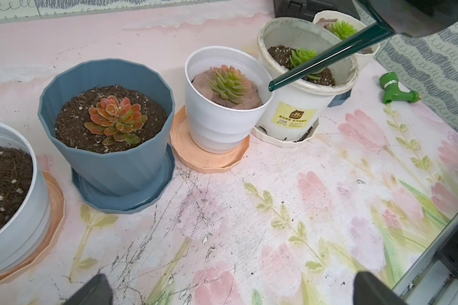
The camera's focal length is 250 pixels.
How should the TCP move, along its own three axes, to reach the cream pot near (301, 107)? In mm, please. 107 mm right, 42 mm down, 312 mm forward.
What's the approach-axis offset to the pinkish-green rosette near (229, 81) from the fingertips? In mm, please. 286 mm.
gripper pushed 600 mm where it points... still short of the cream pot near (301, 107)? Nope.
